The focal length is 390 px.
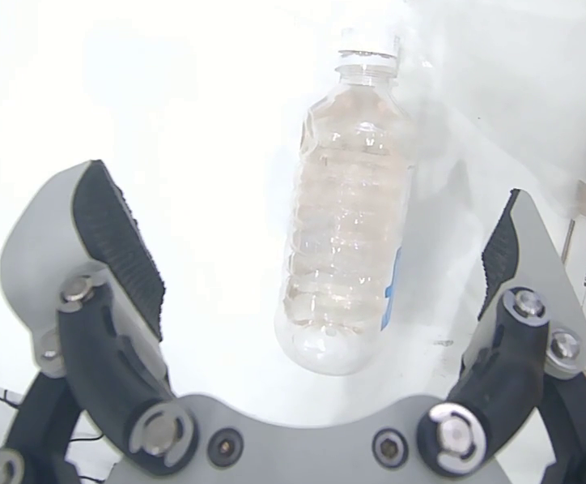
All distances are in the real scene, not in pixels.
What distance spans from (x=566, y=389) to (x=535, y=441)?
283 millimetres

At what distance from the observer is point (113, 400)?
6.9 cm

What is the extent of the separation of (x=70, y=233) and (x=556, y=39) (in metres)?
0.25

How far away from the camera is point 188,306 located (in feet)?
0.95

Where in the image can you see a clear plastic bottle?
(350,220)

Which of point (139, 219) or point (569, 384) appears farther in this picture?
point (139, 219)

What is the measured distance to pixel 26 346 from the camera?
1.059 feet

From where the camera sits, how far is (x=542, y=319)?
8.3cm

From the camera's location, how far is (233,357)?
0.992 ft

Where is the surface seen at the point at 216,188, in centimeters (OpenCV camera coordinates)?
(-5.0, -3.5, 25.4)

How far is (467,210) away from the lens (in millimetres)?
239

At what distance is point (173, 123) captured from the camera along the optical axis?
0.24 m

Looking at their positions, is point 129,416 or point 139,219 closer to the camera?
point 129,416

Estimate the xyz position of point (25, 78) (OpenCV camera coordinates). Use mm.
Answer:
(-175, -105, 240)

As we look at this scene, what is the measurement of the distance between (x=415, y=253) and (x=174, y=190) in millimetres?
164

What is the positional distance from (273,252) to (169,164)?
9.0cm

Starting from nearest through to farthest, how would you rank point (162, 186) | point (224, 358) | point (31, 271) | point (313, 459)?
point (313, 459) < point (31, 271) < point (162, 186) < point (224, 358)

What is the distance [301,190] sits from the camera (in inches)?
7.45
